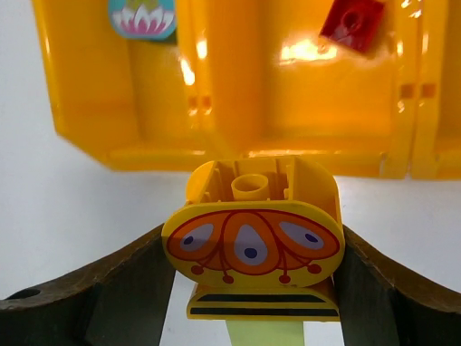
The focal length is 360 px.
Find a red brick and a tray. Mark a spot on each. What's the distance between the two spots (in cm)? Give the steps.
Red brick: at (352, 19), depth: about 22.4 cm
Tray: at (116, 149), depth: about 29.1 cm
Gap in the image plane: about 19.4 cm
Depth gap = 29.1 - 22.4 = 6.7 cm
Total distance = sqrt(gap in the image plane^2 + depth gap^2) = sqrt(19.4^2 + 6.7^2) = 20.5 cm
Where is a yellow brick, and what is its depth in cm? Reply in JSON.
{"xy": [253, 239], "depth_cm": 11.6}
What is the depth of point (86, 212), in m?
0.371
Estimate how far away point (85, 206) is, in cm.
37.0
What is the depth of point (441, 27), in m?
0.163
